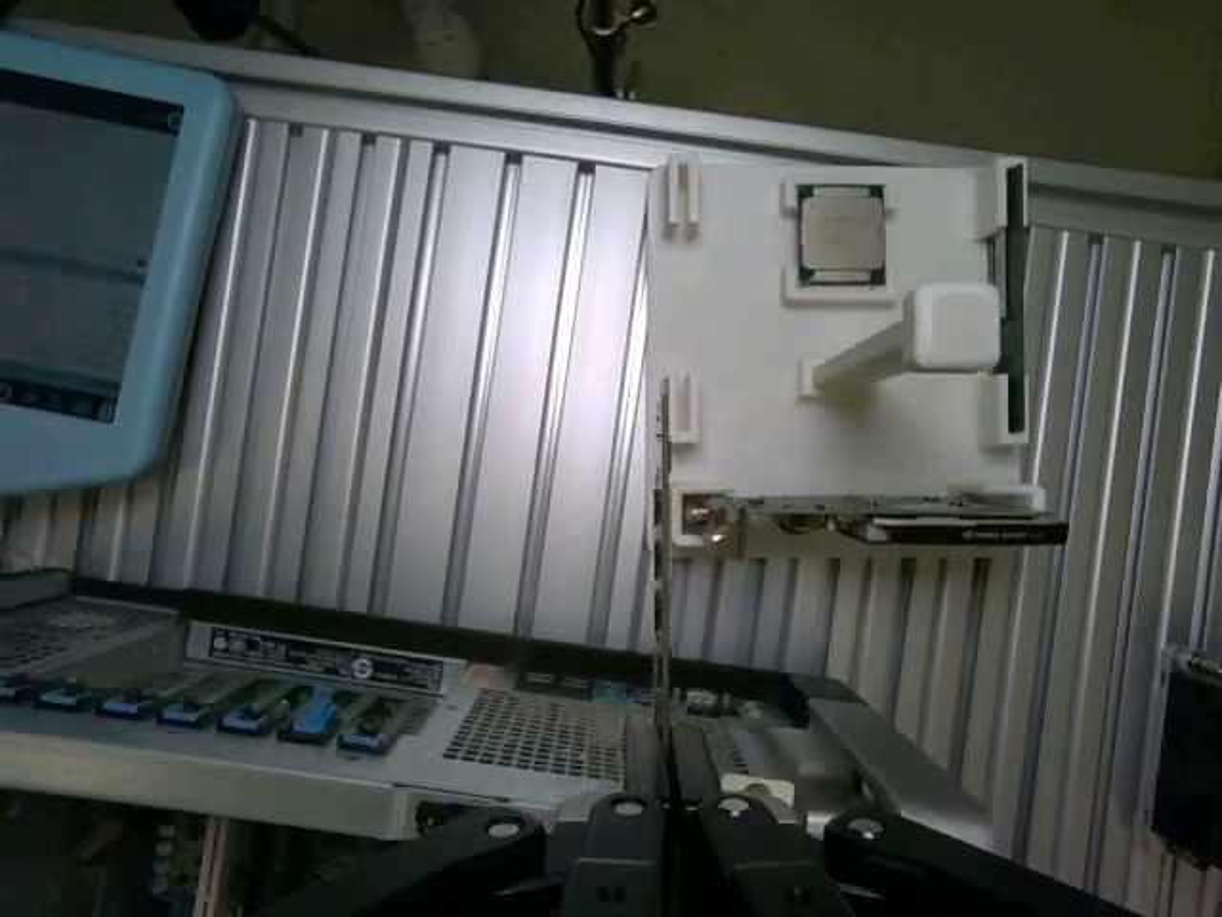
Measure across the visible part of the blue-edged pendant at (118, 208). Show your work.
Real size ≈ 21.4 cm
Edge pixels: (118, 56), (118, 480)
Size in pixels = 480 − 56 = 424 px
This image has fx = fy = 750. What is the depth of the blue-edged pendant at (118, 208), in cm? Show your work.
Distance from the camera = focal length × real size / size in pixels = 750 × 21.4 / 424 = 37.9 cm
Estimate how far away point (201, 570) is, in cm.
39.1
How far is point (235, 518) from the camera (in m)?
0.393
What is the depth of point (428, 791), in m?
0.228
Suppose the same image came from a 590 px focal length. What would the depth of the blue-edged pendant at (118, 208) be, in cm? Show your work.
Distance from the camera = focal length × real size / size in pixels = 590 × 21.4 / 424 = 29.8 cm
